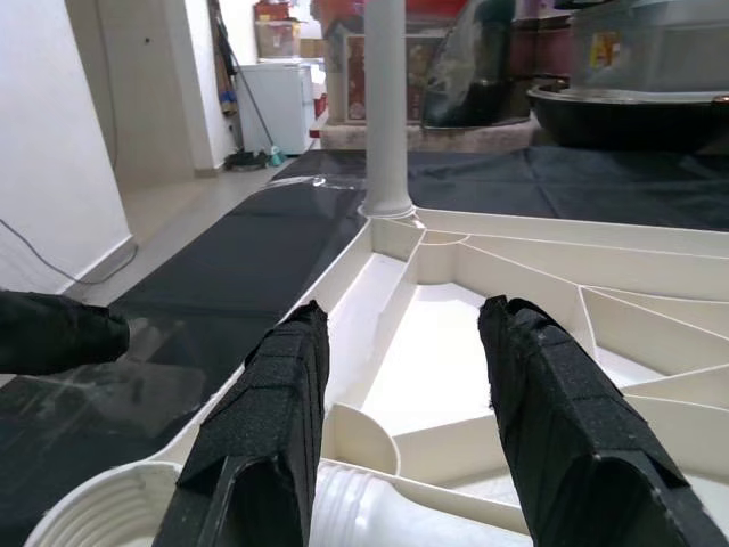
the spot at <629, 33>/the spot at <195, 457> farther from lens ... spot at <629, 33>
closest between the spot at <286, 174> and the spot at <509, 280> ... spot at <509, 280>
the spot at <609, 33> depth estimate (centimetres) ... 78.8
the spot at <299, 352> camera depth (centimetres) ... 8.0
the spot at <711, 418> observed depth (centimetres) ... 19.1
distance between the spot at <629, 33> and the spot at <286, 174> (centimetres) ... 59.5
